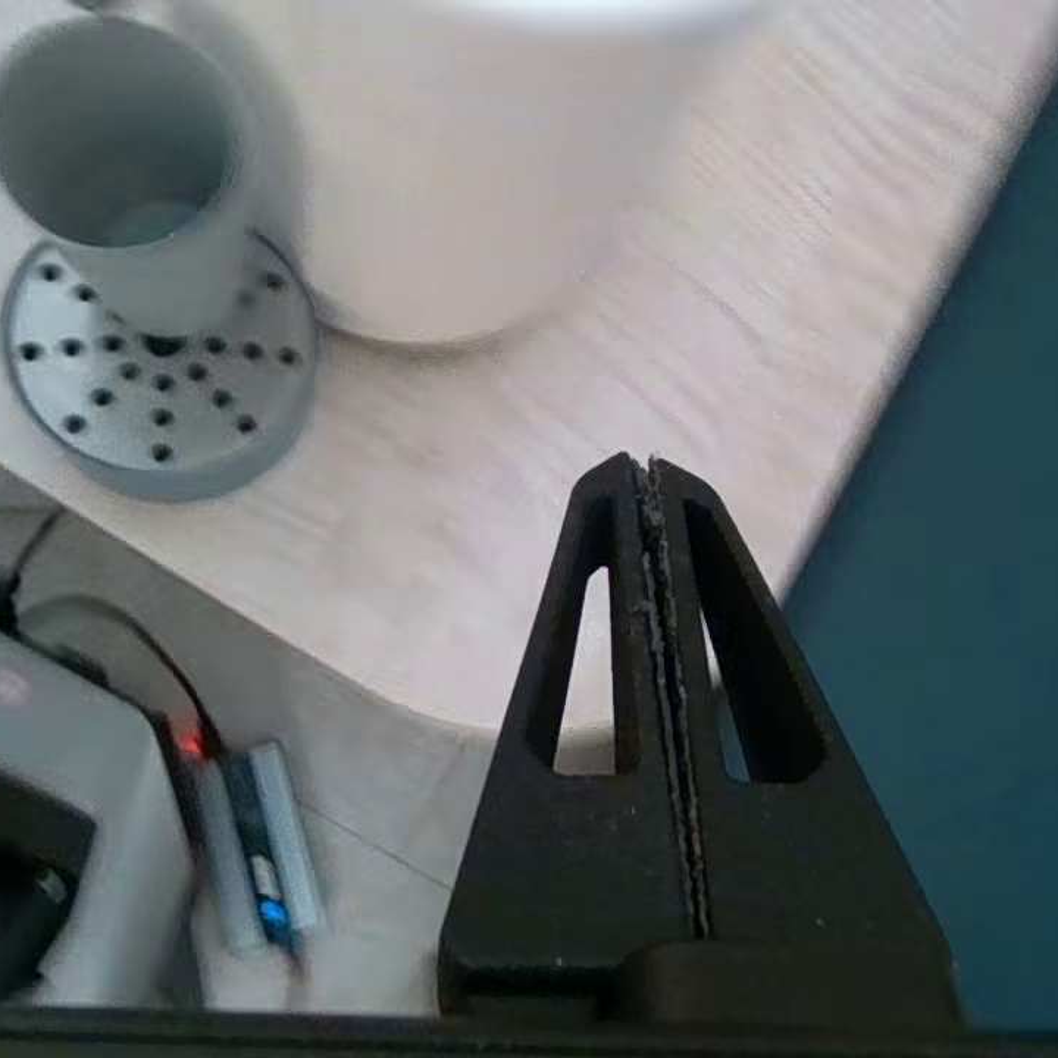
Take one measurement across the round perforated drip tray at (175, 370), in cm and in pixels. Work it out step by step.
True size: about 11.7 cm
Edge pixels: (12, 375), (317, 366)
Apparent size = sqrt((317 - 12)^2 + (375 - 366)^2) = 305 px
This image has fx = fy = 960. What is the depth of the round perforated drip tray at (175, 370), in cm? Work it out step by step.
Distance from the camera = focal length * true size / apparent size = 960 * 11.7 / 305 = 36.8 cm
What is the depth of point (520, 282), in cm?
41.4
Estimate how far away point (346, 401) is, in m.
0.45
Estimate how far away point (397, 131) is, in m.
0.30
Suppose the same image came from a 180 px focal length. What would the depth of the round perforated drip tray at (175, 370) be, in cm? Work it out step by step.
Distance from the camera = focal length * true size / apparent size = 180 * 11.7 / 305 = 6.9 cm
